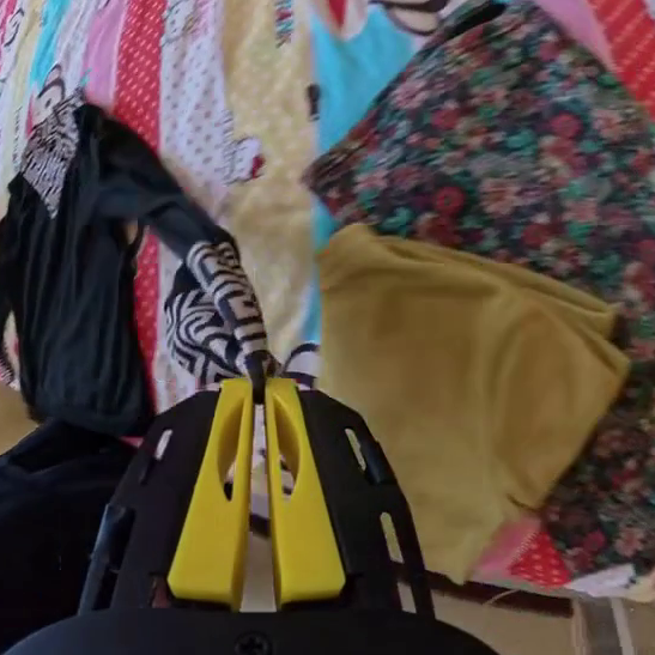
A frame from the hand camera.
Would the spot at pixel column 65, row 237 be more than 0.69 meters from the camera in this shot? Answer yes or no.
No.
